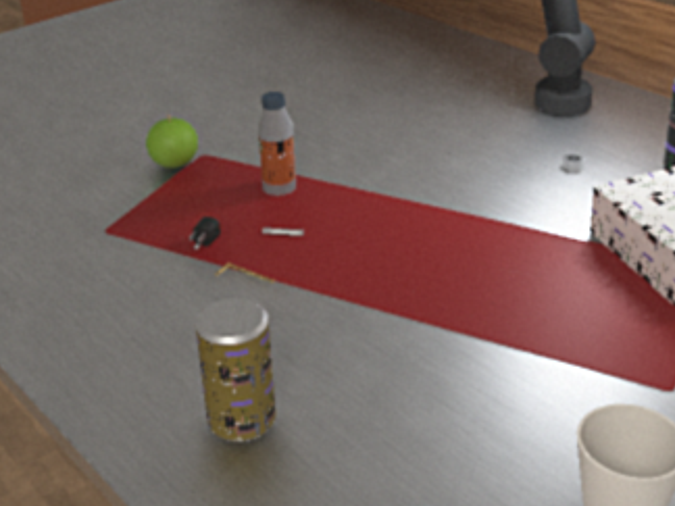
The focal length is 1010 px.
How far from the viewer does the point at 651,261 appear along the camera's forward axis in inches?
44.79

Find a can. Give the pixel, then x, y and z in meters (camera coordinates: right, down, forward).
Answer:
[236, 369], at (-0.090, 0.103, 0.913)

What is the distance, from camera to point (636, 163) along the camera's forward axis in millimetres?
1386

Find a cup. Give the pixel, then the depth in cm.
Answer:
[630,452], 88.1 cm

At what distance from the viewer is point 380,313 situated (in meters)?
1.123

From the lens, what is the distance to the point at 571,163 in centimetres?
136.6

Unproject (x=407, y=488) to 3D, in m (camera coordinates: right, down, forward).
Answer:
(0.060, 0.204, 0.912)

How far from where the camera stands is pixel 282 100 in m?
1.281

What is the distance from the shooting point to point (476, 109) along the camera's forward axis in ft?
5.064

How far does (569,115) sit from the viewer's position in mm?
1507

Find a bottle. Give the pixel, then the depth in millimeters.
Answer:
(276, 146), 1302 millimeters

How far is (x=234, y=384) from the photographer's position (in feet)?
3.025

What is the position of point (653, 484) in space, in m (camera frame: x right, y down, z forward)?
(0.239, 0.174, 0.798)
